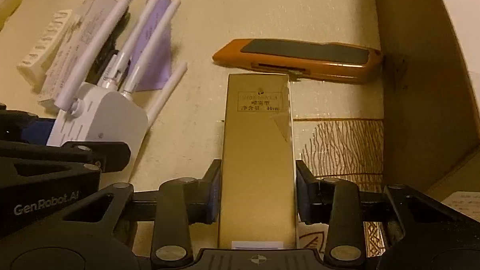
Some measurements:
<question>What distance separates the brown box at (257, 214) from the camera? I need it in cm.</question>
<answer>11.3</answer>
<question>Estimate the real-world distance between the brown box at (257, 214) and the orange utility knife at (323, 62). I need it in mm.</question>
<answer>155</answer>
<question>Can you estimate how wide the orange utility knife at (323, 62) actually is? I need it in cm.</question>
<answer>3.1</answer>
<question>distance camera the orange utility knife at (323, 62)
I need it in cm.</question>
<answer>23.8</answer>
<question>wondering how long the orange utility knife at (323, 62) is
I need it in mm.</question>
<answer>136</answer>
